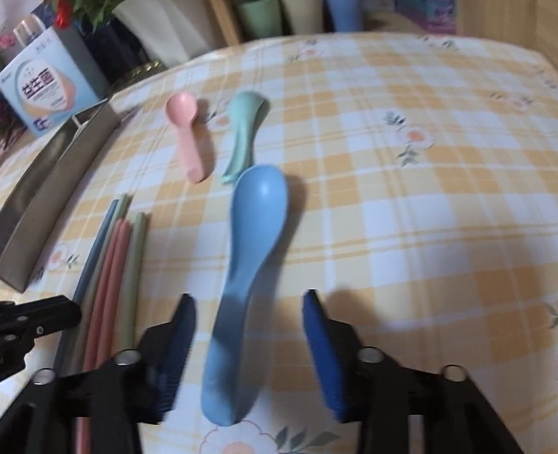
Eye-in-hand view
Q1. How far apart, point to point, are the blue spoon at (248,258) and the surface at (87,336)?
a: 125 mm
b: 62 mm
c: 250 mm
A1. a

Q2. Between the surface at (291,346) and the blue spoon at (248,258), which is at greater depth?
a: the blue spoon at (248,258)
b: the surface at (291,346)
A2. a

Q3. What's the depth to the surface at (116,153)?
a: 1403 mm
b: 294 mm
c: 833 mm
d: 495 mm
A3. b

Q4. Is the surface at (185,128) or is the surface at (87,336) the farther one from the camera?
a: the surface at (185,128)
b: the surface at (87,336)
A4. a

